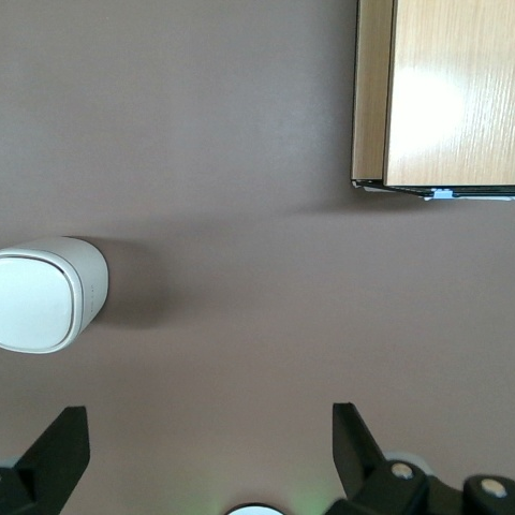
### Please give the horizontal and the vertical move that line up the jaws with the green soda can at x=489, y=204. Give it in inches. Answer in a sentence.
I don't see a green soda can.

